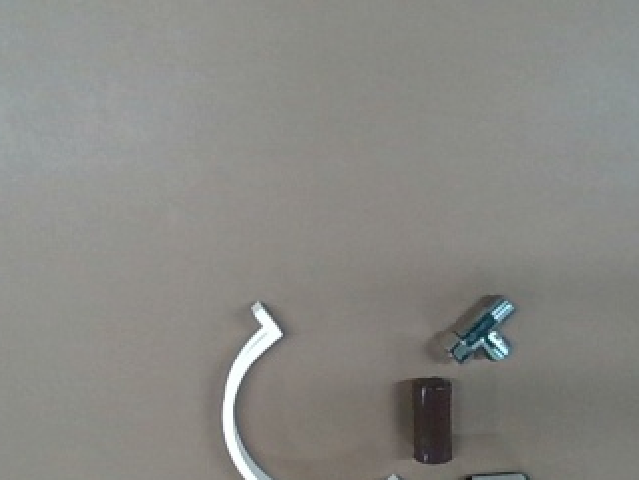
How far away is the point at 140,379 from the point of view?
1.894 feet

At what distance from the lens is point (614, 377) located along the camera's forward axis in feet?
1.99

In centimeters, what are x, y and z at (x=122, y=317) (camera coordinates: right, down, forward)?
(-14.9, 5.9, 57.3)

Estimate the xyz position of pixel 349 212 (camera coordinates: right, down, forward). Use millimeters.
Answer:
(21, -19, 582)

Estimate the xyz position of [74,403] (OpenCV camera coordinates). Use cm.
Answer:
(-18.8, 12.5, 57.5)

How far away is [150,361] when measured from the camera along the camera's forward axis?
57.7 cm

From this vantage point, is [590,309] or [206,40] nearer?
[206,40]

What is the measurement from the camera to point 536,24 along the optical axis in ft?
1.92

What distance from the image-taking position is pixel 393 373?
1.944ft

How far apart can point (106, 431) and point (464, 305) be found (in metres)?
0.29

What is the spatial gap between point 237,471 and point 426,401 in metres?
0.16

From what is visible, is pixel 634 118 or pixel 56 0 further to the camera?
pixel 634 118

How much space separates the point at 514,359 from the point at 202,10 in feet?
1.14

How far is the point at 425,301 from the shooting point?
591 millimetres

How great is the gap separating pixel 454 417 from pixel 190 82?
0.32 metres

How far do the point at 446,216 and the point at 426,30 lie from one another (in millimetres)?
134

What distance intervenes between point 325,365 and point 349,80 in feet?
0.69

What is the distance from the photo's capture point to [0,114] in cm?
55.7

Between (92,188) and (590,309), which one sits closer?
(92,188)

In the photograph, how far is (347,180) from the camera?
0.58 metres

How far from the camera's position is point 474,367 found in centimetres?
59.8
